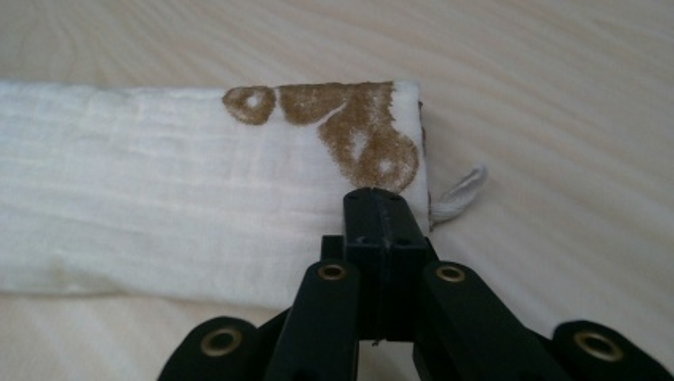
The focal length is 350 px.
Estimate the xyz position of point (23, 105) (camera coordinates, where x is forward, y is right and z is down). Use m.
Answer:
(0.137, -0.125, -0.034)

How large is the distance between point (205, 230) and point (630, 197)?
0.14 m

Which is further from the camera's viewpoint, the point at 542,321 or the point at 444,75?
the point at 444,75

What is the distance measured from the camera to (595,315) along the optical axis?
0.10m

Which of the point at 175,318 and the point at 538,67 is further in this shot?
the point at 538,67

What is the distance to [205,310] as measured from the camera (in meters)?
0.09

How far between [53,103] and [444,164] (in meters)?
0.15

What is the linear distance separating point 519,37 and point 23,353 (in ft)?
0.72

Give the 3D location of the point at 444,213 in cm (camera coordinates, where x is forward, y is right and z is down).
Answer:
(11.9, 3.7, 0.8)

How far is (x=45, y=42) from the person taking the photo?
169mm

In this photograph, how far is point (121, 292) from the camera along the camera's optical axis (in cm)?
11.3

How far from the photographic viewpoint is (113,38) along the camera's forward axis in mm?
167

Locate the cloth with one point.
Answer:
(197, 197)

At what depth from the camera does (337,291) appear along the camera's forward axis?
6.5 cm

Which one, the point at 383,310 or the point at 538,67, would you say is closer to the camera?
the point at 383,310

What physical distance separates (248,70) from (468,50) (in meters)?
0.10

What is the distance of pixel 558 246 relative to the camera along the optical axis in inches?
4.40

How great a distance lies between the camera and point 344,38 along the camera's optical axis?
0.16 meters
